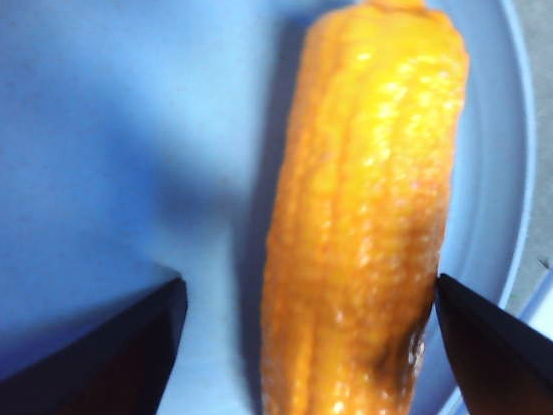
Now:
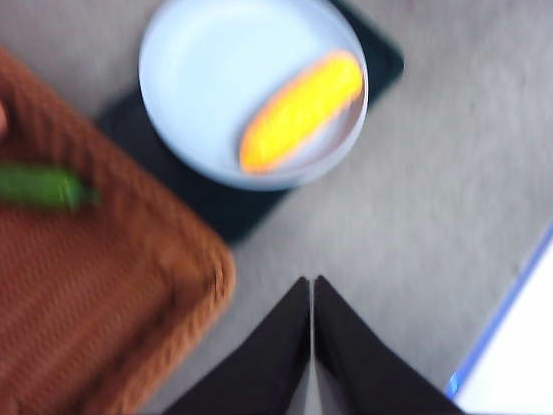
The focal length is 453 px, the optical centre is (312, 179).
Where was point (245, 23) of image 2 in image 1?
out of view
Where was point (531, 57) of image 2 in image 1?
out of view
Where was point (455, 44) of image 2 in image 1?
out of view
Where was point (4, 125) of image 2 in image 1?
out of view
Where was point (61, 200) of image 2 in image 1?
out of view
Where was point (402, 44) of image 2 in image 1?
out of view
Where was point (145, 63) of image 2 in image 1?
out of view
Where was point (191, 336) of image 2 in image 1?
out of view
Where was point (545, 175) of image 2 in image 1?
out of view
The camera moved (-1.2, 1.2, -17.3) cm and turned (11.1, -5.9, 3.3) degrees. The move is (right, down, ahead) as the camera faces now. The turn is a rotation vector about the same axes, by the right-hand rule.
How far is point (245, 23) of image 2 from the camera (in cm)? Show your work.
In image 1: out of view, so can't triangulate
Estimated depth ≈ 45.3 cm
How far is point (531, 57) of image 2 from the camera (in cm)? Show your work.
In image 1: out of view, so can't triangulate
Estimated depth ≈ 50.9 cm
